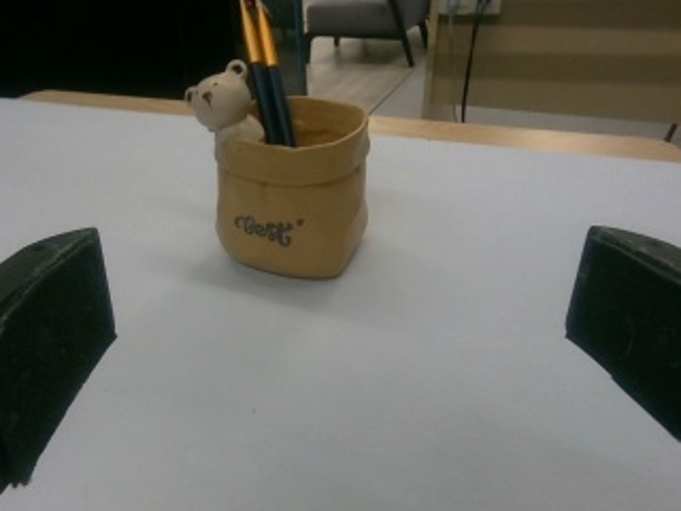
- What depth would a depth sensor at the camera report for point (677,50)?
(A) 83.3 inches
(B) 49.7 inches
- B
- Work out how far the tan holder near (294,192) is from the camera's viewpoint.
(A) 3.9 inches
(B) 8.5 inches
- B
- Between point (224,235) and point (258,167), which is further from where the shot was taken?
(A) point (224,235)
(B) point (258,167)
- A
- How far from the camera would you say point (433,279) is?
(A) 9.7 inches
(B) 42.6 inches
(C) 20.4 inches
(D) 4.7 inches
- A
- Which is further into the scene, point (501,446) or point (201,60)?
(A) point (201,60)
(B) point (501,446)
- A
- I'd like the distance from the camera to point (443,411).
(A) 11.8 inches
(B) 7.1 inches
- B
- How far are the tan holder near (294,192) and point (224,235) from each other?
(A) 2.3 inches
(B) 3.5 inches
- A
